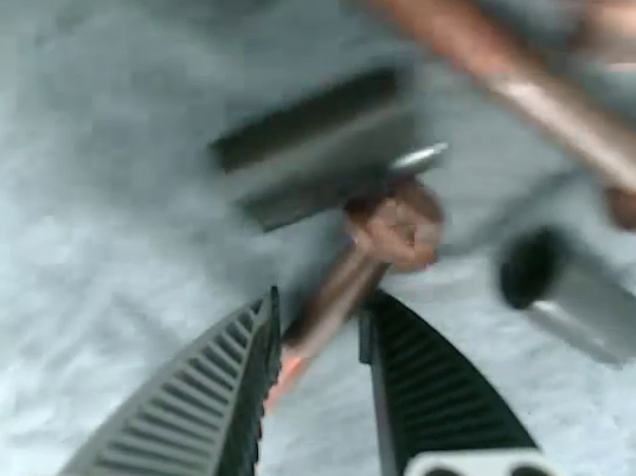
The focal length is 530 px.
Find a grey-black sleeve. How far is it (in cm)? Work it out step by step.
Position in the image: (569, 296)
Opposite edges: (547, 330), (603, 266)
Size in the image = √((603 − 547)² + (330 − 266)²) = 85 px
Real size ≈ 2.0 cm
Distance = focal length × real size ÷ size in the image = 530 × 2.0 ÷ 85 = 12.5 cm
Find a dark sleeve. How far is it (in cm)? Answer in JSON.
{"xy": [314, 155], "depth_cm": 10.0}
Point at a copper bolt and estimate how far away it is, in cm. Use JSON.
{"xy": [374, 243], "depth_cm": 11.3}
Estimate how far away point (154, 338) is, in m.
0.14
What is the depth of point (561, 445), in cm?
17.5
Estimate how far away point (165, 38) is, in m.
0.09
